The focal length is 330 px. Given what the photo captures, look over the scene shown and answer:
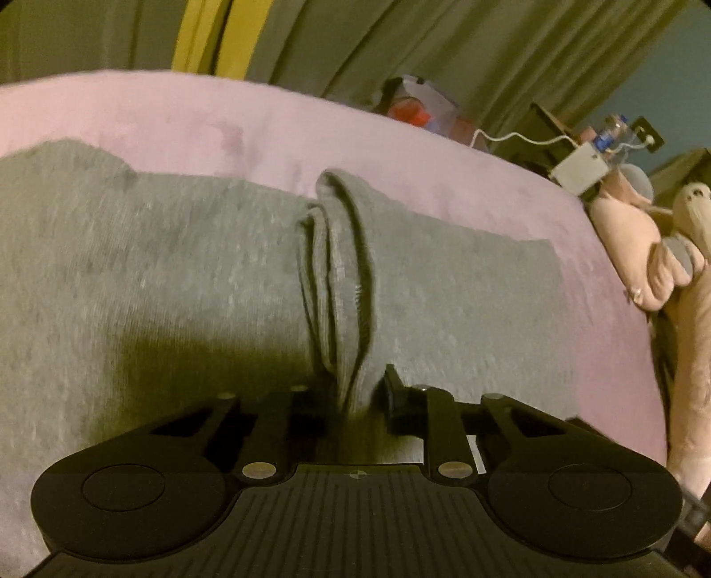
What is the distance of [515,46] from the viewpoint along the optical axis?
851 millimetres

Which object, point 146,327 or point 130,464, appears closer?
point 130,464

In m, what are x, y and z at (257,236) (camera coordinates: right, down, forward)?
(-0.052, -0.029, 0.155)

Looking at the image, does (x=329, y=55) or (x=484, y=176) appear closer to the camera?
(x=484, y=176)

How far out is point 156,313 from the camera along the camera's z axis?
0.384 feet

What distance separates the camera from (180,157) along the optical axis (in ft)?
0.567

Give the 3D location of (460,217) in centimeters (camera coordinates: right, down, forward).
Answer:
(8.3, -6.8, 27.4)

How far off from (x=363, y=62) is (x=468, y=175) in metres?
0.831

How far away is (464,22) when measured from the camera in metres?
0.777

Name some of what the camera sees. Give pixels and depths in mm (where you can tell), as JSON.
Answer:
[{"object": "small grey box", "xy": [577, 171], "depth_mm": 900}, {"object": "lilac bed cover", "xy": [221, 119], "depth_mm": 206}, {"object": "grey fabric", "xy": [342, 284]}, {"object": "white cable", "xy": [524, 138]}]

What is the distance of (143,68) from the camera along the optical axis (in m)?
0.619

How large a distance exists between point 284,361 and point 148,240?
0.084 m

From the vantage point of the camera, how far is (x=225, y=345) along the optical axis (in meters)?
0.127

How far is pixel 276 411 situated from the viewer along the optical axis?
0.085 metres

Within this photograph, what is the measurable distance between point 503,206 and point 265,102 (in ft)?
0.885

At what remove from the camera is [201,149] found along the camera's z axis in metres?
0.184

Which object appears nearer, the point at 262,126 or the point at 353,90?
the point at 262,126

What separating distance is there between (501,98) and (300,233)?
4.256 feet
